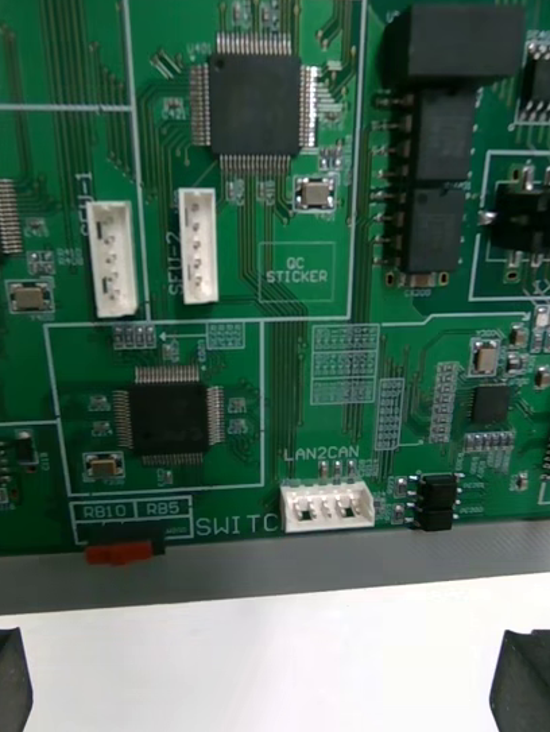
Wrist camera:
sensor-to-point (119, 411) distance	6.8 cm
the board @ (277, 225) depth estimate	6.3 cm
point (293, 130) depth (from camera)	5.9 cm
